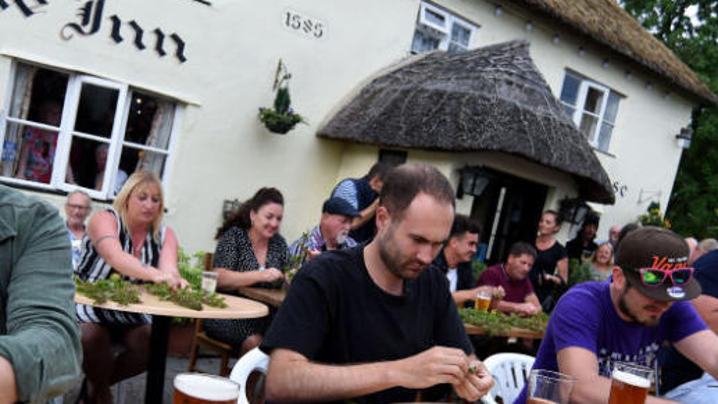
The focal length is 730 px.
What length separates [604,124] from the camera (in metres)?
12.7

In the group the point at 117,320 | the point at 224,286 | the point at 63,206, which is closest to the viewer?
the point at 117,320

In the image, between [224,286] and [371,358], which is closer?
[371,358]

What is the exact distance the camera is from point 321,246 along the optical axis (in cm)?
586

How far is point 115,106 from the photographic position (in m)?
7.77

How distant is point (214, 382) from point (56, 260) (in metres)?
0.65

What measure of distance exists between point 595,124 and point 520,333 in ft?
26.1

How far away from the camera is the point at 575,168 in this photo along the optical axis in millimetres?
10176

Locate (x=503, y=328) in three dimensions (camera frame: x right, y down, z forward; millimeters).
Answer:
(1057, 928, 5287)

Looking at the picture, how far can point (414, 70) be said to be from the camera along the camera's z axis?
30.8 feet

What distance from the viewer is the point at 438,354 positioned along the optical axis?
1.91m

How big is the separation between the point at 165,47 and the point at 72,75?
100 centimetres

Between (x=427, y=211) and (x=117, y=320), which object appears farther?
(x=117, y=320)

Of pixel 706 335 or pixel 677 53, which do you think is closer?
pixel 706 335

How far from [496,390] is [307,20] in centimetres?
660

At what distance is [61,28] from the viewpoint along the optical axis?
23.8ft

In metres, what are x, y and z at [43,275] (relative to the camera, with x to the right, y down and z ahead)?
(-0.71, 0.17, 1.64)

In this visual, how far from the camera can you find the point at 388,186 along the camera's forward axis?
8.21ft

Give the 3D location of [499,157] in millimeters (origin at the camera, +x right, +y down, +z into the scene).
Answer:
(1891, -587, 9884)

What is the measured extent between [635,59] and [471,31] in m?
3.41

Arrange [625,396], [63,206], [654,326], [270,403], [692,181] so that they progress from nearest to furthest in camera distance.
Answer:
[625,396], [270,403], [654,326], [63,206], [692,181]

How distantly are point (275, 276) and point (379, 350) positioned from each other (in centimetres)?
278

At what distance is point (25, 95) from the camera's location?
7.32m
